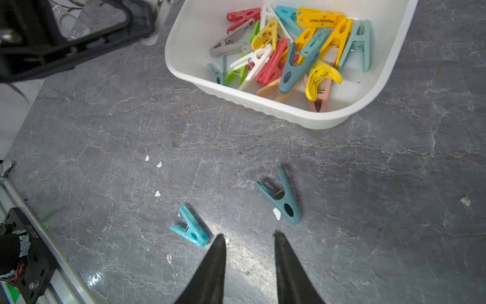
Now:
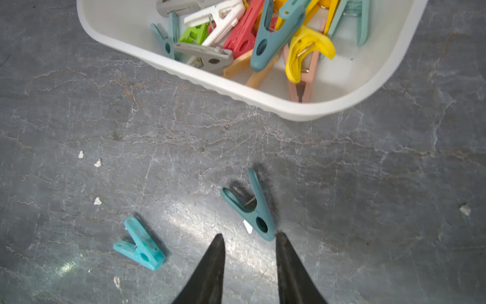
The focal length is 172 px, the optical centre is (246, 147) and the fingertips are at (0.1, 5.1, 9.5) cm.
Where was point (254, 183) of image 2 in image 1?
[282, 176]
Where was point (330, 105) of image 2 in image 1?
[340, 112]
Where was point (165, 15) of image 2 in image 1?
[215, 56]
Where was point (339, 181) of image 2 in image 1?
[352, 177]
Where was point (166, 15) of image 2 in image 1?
[216, 56]
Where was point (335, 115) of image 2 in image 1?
[347, 125]
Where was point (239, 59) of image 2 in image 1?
[269, 85]
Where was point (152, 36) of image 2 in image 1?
[206, 71]
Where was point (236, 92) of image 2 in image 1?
[266, 104]
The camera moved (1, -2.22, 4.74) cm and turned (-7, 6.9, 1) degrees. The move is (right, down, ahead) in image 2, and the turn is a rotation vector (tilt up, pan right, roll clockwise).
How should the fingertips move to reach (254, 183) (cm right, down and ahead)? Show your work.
Match in image 1: (282, 176)
Lens distortion: small
Corrected for the turn = (282, 176) rotated by (7, -6.9, -1) degrees = (261, 154)
Parallax in y = 154 - 183 = -29 px
Pixels from centre = 154 - 147 = 7 px
Depth = (focal length * move down - pixels from centre * move ahead) / parallax = (172 * (-2.22) - 7 * 4.74) / (-29) = (-381.84 - 33.18) / (-29) = -415.02 / (-29) = 14.3 cm
Right of the camera: about 0.7 cm
Down from the camera: about 2.7 cm
Offset = (right, down, depth) - fingertips = (0.7, 2.7, 14.3) - (0.1, 5.1, 9.5) = (0.6, -2.4, 4.8) cm
Would the fingertips close on that exact spot? no
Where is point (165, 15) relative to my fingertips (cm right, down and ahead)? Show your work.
Match in image 1: (215, 56)
Lens distortion: small, but non-square pixels can throw off triangulation
Depth by eye: about 19.4 cm
Right of the camera: about -9.2 cm
Down from the camera: about -14.0 cm
Offset = (right, down, depth) - fingertips = (-9.2, -14.0, 19.4) - (0.1, 5.1, 9.5) = (-9.3, -19.1, 9.9) cm
Would the fingertips close on that exact spot? no
